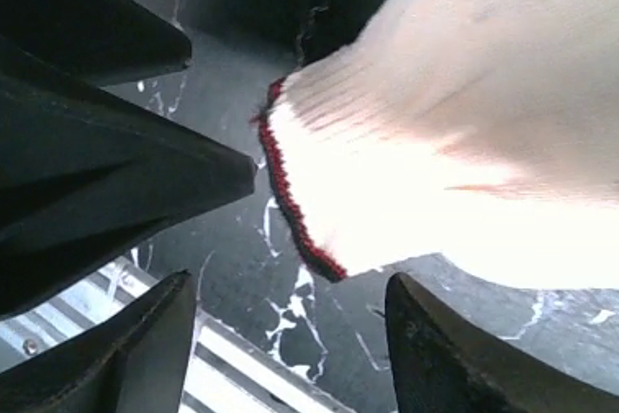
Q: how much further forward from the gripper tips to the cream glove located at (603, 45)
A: Around 64 mm forward.
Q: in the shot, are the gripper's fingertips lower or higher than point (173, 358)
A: The gripper's fingertips are higher in the shot.
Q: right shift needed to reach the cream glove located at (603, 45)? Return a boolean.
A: true
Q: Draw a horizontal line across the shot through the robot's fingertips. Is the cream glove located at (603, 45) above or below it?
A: In the shot, the cream glove located at (603, 45) is above the robot's fingertips.
